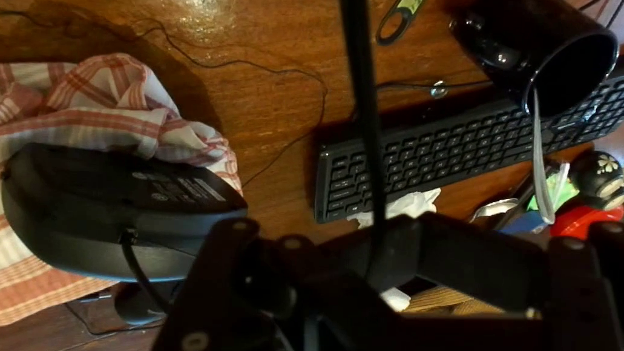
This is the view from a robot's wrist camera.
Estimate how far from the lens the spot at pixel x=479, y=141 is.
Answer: About 496 mm.
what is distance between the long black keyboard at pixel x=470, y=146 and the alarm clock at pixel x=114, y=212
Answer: About 386 mm.
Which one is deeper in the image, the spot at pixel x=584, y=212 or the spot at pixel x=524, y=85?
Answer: The spot at pixel x=584, y=212.
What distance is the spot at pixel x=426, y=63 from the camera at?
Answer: About 411 mm.
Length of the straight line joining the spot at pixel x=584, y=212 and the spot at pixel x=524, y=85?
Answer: About 531 mm.
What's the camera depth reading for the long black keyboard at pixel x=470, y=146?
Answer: About 494 mm.
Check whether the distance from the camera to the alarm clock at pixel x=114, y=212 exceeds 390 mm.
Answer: No.
